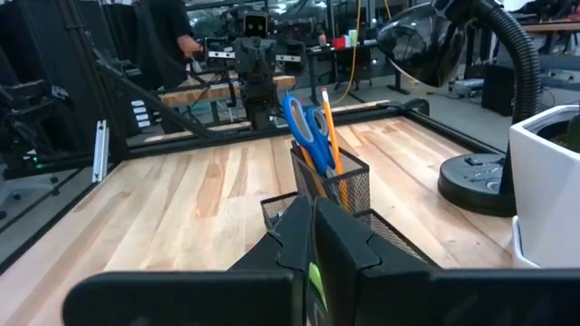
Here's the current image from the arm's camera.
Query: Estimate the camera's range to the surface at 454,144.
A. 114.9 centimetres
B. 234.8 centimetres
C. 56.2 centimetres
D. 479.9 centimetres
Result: C.
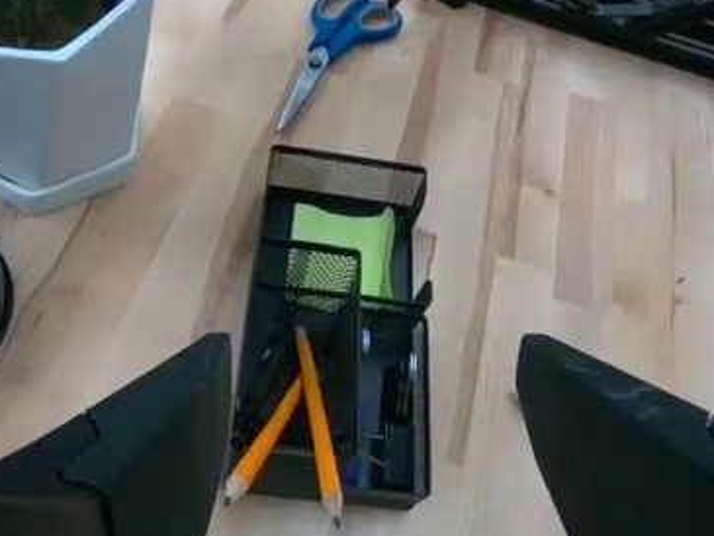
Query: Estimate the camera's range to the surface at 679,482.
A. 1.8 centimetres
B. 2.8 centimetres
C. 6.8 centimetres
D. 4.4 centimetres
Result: C.
